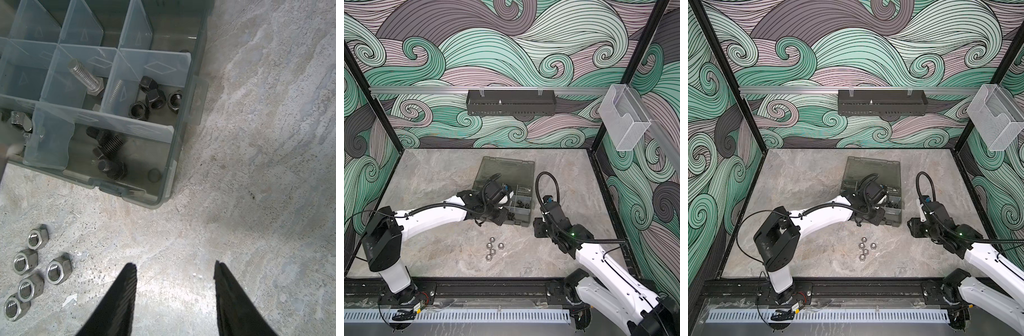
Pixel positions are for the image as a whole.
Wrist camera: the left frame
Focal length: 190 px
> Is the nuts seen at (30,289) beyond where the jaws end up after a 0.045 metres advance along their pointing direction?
Yes.
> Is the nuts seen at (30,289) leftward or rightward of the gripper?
Left for the nuts seen at (30,289).
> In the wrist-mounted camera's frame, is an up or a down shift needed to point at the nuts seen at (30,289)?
Down, as the camera sees it.
